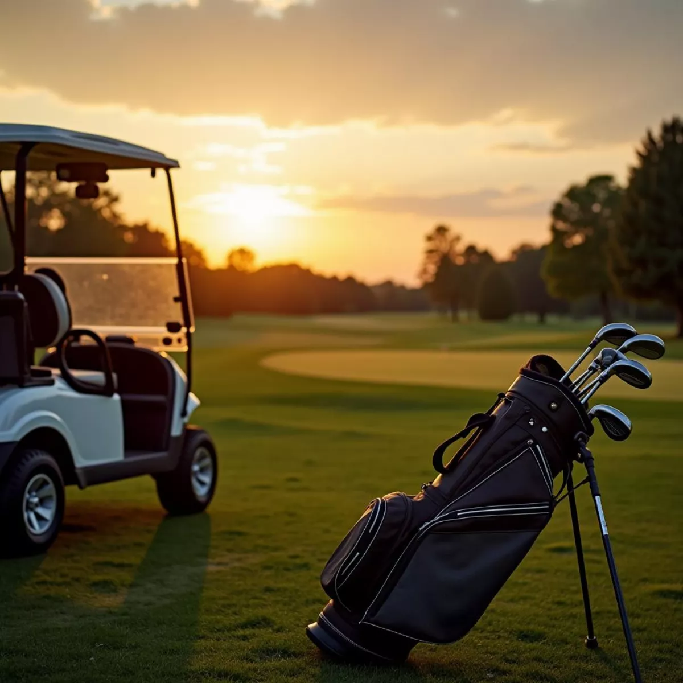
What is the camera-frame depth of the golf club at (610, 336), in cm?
419.5
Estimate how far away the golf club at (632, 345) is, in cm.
406.6
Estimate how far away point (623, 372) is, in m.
4.02
